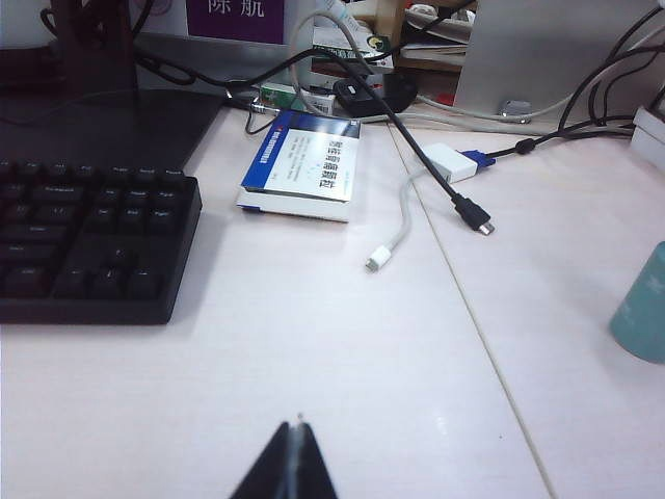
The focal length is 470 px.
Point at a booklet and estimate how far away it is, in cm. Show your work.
Position in the image: (300, 167)
Opposite edges: (254, 157), (354, 172)
Apparent span = √((354 - 254)² + (172 - 157)²) = 101 px
Physical span ≈ 9.7 cm
Depth = focal length × physical span / apparent span = 470 × 9.7 / 101 = 45.1 cm
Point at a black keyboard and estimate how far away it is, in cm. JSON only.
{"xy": [89, 244], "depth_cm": 29.6}
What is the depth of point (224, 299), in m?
0.319
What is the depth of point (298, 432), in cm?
24.6
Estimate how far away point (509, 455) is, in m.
0.248
